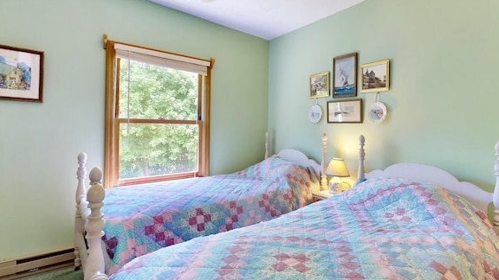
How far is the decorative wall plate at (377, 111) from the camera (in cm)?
261.7
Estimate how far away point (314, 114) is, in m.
3.27
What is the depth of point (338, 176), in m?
2.81
